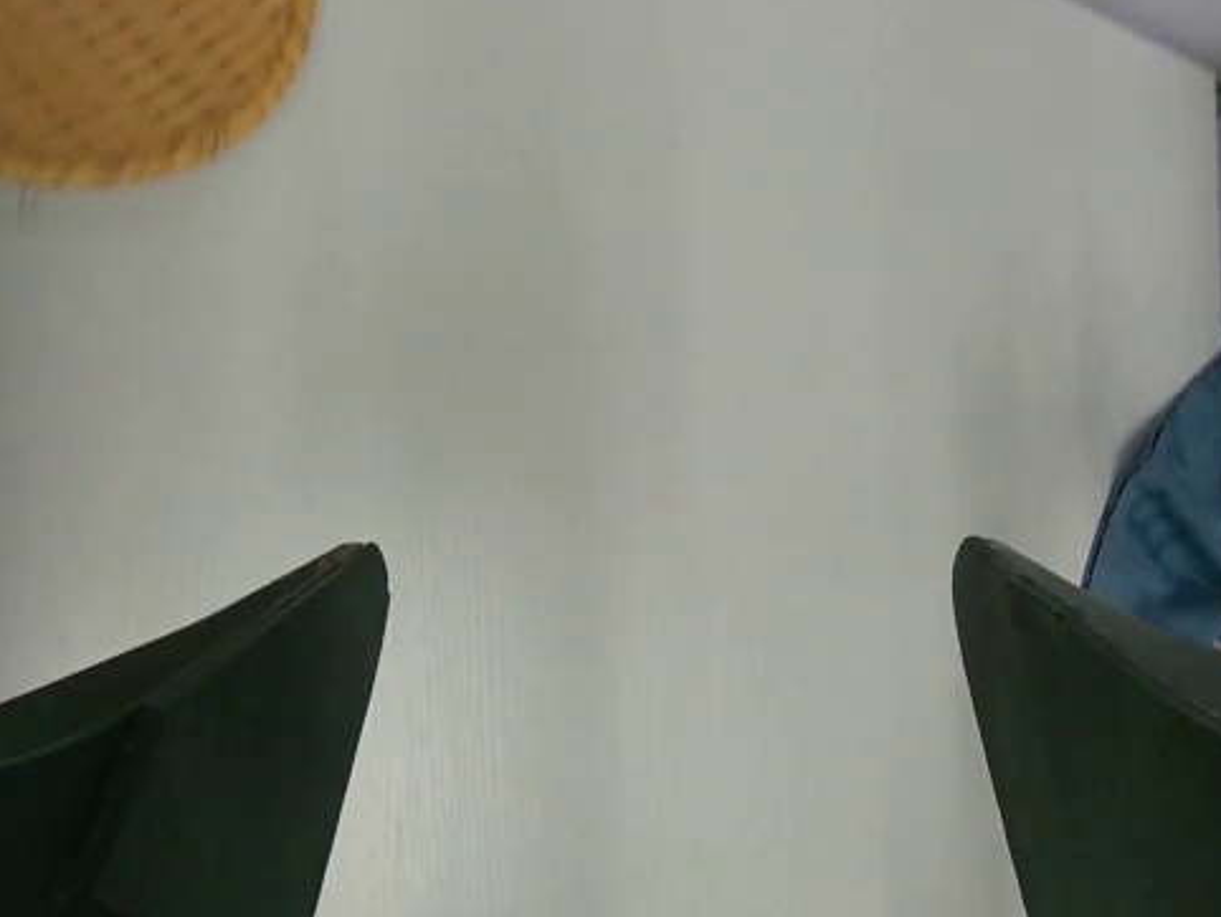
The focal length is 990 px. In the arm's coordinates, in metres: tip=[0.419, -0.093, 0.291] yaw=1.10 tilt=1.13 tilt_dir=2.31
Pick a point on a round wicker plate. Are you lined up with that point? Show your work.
Round wicker plate: at (74, 3)
Spot straight below the gripper: (239, 572)
Offset right in the picture ≈ -0.069 m
Offset up in the picture ≈ 0.195 m
Picture right, in the arm's axes = (cos(yaw), sin(yaw)) = (cos(1.10), sin(1.10)) = (0.454, 0.891)
Picture up, in the arm's axes = (-sin(yaw), cos(yaw)) = (-0.891, 0.454)
Move = offset right × picture right + offset up × picture up = -0.069 × (0.454, 0.891) + 0.195 × (-0.891, 0.454) = (-0.205, 0.027) m
Goal = tip + move = (0.419, -0.093) + (-0.205, 0.027) = (0.214, -0.066) m
Distance to move = √((-0.205)² + 0.027²) = 0.207 m
Lined up (within 0.02 m)? 0.207 ≥ 0.02, so no
